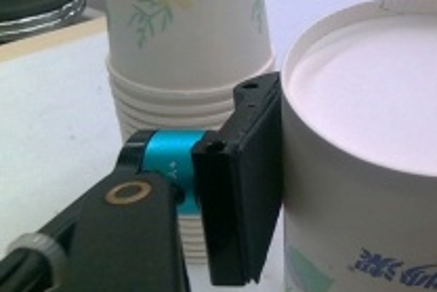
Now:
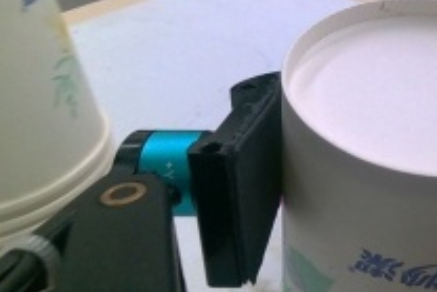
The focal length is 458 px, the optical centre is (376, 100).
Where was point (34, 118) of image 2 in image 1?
[238, 26]
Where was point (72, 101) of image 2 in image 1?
[259, 20]
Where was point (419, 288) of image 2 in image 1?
moved
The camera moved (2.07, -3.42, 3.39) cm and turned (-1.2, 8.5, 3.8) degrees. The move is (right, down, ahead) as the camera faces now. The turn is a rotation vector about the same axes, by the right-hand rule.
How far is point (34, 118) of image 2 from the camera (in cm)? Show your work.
Same point in image 1: (238, 26)
Lens distortion: small
Without the rotation = (238, 26) rotated by (1.2, -8.5, -3.8) degrees = (154, 24)
Disparity in x = 154 - 34 = 120 px
Pixels from centre = 154 - 376 = -222 px
Depth = (focal length × move right - pixels from centre × move ahead) / disparity = (458 × 2.07 - (-222) × 3.39) / 120 = (948.06 - (-752.58)) / 120 = 1700.64 / 120 = 14.2 cm
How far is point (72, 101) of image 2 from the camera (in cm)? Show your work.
Same point in image 1: (259, 20)
Lens distortion: small
Without the rotation = (259, 20) rotated by (1.2, -8.5, -3.8) degrees = (177, 16)
Disparity in x = 177 - 72 = 105 px
Pixels from centre = 177 - 376 = -199 px
Depth = (focal length × move right - pixels from centre × move ahead) / disparity = (458 × 2.07 - (-199) × 3.39) / 105 = (948.06 - (-674.61)) / 105 = 1622.67 / 105 = 15.5 cm
